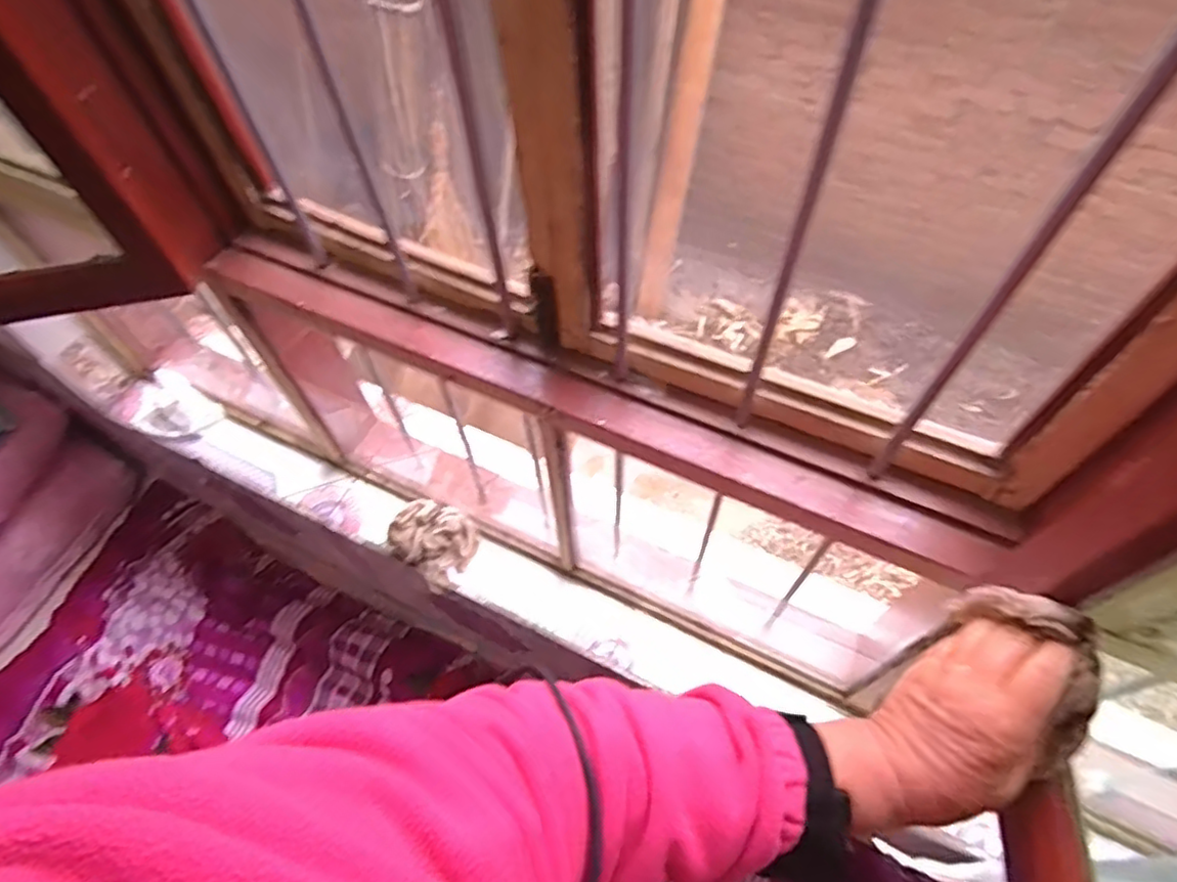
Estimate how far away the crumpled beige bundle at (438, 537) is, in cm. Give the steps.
Edges: (396, 514), (468, 564)
Real size ≈ 13.4 cm
Size in pixels = sqrt((468 - 396)^2 + (564 - 514)^2) = 88 px
Focal length ≈ 650 px
Depth = focal length * real size / size in pixels = 650 * 13.4 / 88 = 99.0 cm
